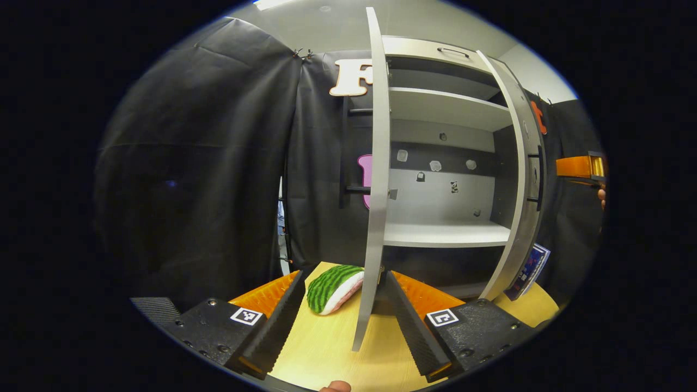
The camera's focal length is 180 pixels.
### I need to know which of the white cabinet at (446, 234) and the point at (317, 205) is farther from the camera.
The point at (317, 205).

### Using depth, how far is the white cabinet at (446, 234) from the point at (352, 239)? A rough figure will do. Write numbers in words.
Four hundred sixty-seven millimetres.

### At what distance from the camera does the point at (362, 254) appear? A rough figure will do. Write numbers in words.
Seven hundred ninety-seven millimetres.

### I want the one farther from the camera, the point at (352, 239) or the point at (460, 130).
The point at (352, 239).

